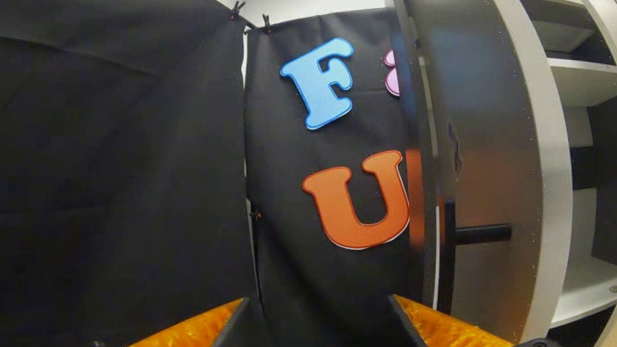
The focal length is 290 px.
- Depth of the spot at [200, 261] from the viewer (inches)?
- 28.7 inches
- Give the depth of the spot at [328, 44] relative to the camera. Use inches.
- 36.8 inches
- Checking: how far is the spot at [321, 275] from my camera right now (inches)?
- 35.0 inches
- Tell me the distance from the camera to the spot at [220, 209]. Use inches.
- 32.4 inches
